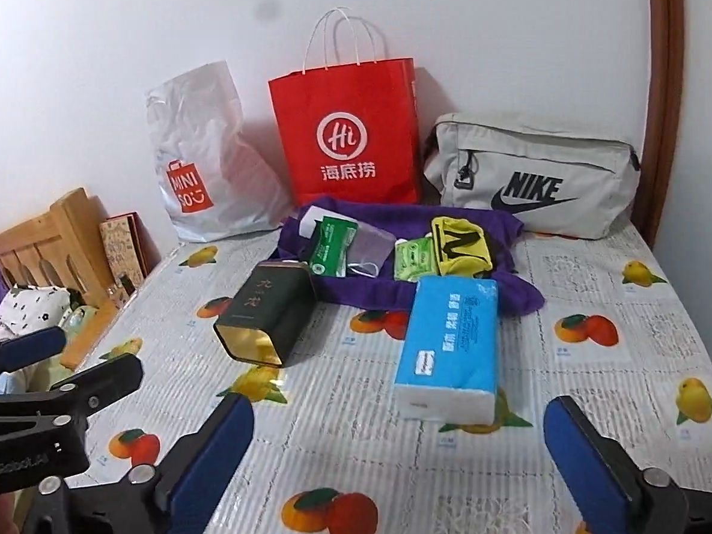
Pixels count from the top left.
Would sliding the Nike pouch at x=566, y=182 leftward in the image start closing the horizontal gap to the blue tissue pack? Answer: yes
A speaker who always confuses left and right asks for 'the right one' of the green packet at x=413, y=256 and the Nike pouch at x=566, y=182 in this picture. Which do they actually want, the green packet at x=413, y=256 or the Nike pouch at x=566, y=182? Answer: the green packet
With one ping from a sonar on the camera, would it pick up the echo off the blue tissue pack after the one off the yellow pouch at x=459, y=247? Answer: no
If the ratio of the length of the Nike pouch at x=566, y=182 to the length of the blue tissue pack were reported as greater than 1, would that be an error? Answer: no
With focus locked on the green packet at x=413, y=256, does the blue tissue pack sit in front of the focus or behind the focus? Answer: in front of the focus
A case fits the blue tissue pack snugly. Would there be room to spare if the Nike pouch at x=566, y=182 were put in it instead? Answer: no
